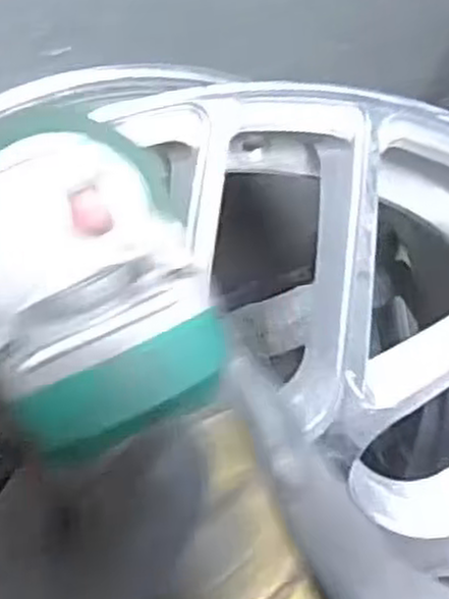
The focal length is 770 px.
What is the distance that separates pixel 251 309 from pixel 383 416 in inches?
10.35

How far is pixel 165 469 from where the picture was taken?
0.211 meters

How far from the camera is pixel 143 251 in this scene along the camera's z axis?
228 millimetres

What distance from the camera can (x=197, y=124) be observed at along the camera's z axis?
1.065 feet

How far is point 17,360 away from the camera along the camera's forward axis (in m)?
0.213

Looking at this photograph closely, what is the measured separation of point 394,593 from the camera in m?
0.239

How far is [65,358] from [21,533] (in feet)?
0.223

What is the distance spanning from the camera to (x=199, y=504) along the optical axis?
0.215 metres

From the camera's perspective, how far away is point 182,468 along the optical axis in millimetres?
213

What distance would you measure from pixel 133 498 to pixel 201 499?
0.018 m

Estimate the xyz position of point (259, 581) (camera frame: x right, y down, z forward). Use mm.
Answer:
(8, 77, 232)

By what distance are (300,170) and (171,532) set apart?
225 millimetres

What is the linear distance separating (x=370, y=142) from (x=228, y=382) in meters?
0.154

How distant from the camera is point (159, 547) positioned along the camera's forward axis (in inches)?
8.44

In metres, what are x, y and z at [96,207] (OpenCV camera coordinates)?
(-0.039, -0.028, 0.230)

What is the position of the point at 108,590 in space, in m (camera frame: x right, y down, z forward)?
(-0.032, 0.078, 0.219)

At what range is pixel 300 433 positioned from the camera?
249 mm

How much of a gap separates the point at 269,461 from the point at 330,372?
0.153 m
